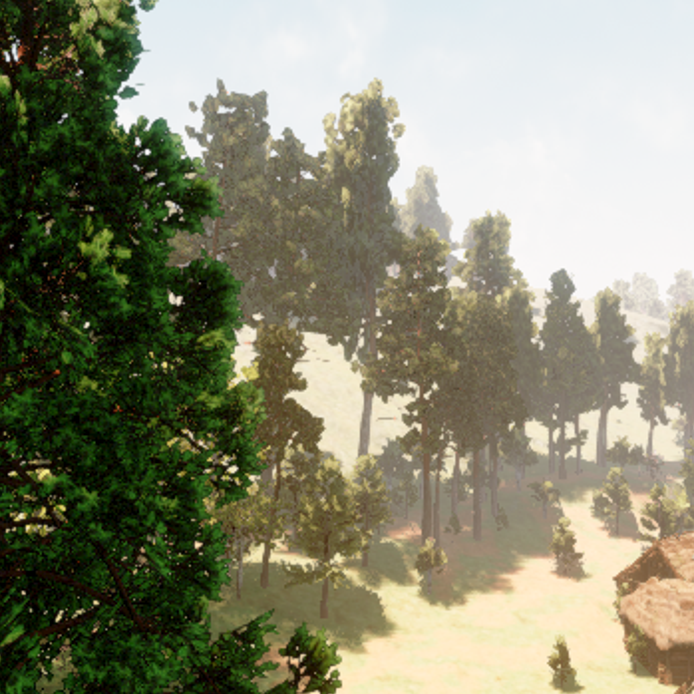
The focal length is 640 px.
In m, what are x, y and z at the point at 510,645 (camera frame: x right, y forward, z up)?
(13.74, 56.32, -24.87)

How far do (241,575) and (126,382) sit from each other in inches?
2051

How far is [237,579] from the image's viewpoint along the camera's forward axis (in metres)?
57.9

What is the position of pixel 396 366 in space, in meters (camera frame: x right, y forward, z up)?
(5.43, 70.66, -1.86)

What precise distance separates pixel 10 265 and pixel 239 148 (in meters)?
74.2

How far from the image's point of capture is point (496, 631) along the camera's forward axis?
58853mm

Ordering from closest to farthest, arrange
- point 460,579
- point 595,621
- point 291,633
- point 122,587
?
point 122,587 → point 291,633 → point 595,621 → point 460,579

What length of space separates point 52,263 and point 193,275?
90.1 inches

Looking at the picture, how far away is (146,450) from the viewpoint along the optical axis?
10.3m

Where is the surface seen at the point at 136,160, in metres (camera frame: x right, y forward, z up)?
(-2.97, 8.73, 2.66)

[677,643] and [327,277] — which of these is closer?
[677,643]

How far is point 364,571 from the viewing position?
221 ft

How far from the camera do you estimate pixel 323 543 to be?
59.6 metres

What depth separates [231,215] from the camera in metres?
75.1

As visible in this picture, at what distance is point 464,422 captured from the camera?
78649 millimetres

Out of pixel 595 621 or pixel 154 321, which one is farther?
pixel 595 621

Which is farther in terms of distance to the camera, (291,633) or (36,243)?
(291,633)

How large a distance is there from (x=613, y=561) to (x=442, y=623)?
28122mm

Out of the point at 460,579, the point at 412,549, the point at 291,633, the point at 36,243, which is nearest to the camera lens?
the point at 36,243

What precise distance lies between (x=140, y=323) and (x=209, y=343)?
1.04m

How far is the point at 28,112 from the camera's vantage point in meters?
8.32

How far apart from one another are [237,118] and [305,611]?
185 ft

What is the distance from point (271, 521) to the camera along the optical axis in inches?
2407
